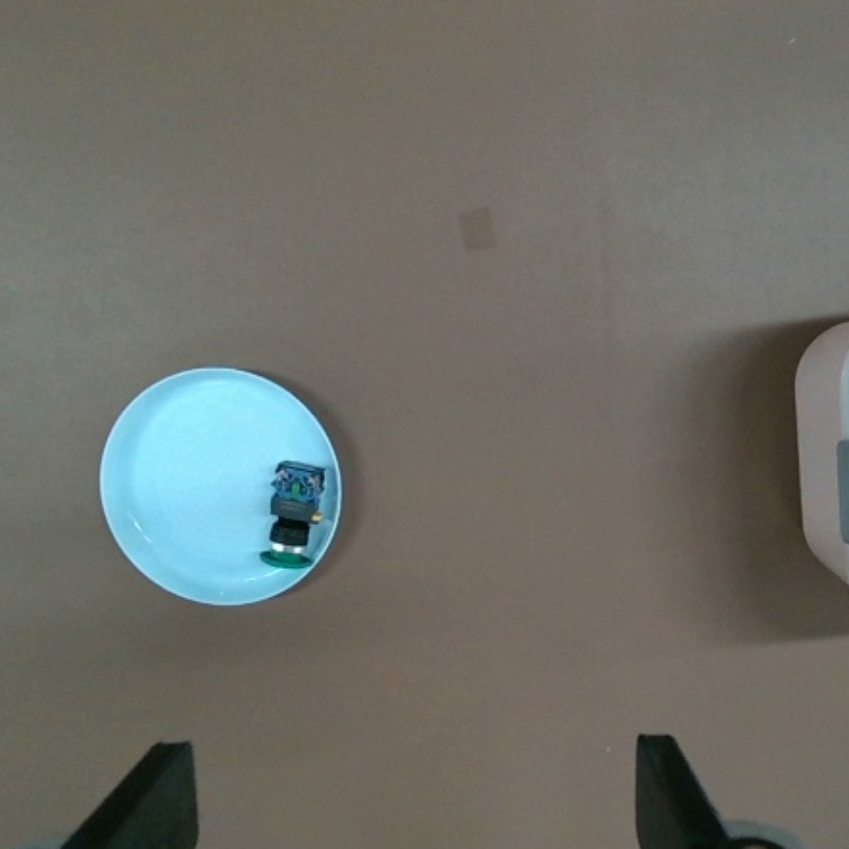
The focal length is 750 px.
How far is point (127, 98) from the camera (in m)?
0.54
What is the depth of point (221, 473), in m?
0.58
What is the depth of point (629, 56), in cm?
53.6
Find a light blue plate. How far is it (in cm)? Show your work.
Pixel: (194, 450)
Edges: (220, 369), (220, 604)
Size in pixels = 604 − 369 = 235 px
True size ≈ 18.3 cm
Distance from the camera = focal length × true size / size in pixels = 750 × 18.3 / 235 = 58.4 cm
